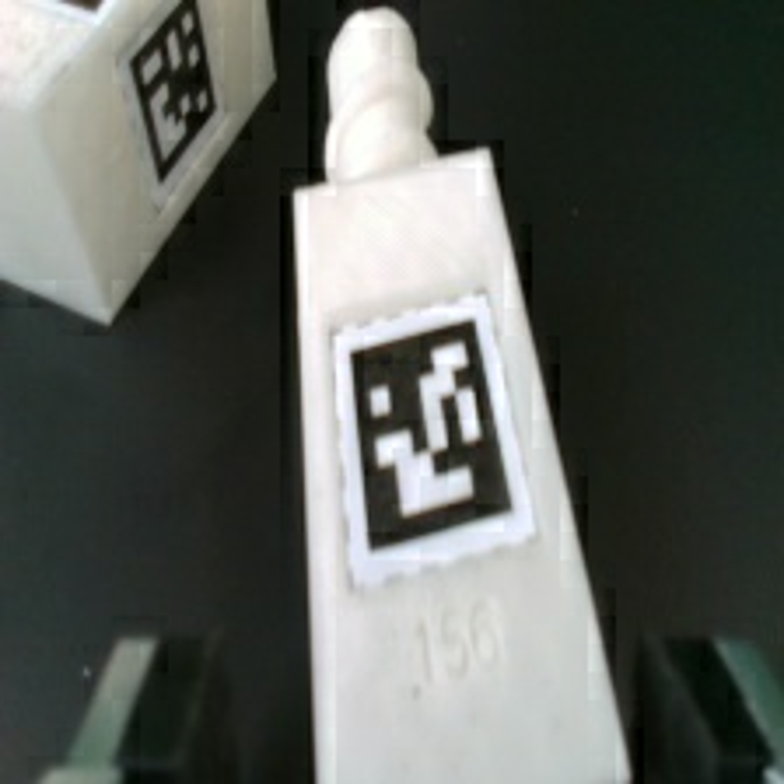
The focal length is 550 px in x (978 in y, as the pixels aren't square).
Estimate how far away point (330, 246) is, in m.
0.092
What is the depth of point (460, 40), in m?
0.169
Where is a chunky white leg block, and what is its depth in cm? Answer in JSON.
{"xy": [456, 635], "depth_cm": 6.8}
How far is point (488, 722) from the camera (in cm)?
6.4
